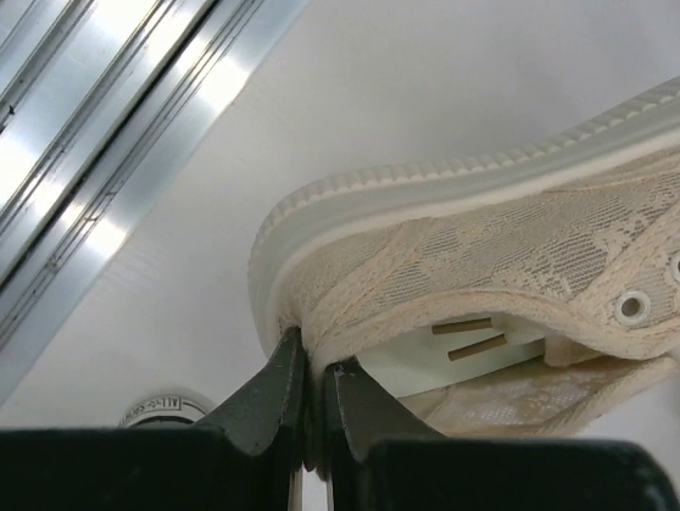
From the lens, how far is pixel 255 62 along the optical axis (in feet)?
0.900

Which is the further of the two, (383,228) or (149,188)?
(149,188)

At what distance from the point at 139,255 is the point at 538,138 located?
0.282m

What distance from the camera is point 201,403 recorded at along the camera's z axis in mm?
321

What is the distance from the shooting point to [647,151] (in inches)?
5.13

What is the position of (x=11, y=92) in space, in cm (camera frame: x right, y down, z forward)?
(-16.8, -8.3, 24.0)

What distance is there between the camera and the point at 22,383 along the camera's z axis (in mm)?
281

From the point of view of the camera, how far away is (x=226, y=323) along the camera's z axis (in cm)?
31.1

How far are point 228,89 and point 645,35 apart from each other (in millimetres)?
301

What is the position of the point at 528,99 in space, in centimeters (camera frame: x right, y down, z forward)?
(13.0, -10.8, 33.6)

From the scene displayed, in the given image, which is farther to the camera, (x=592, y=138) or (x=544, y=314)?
(x=592, y=138)

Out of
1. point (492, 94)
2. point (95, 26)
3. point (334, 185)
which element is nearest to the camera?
point (334, 185)

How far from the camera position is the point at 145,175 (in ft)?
0.891

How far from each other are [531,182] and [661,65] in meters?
0.319

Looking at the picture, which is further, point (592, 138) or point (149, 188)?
point (149, 188)

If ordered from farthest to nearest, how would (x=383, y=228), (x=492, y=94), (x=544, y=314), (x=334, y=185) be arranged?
(x=492, y=94) → (x=334, y=185) → (x=383, y=228) → (x=544, y=314)

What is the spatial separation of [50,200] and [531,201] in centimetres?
24.8

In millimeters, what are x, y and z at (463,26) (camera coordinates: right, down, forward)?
(78, -144, 307)

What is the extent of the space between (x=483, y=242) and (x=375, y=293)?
0.031 meters

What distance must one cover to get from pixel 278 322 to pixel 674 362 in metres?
0.109

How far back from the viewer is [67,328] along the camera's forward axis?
0.281m

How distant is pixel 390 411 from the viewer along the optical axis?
0.082 m

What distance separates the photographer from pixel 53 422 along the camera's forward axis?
29.3 centimetres
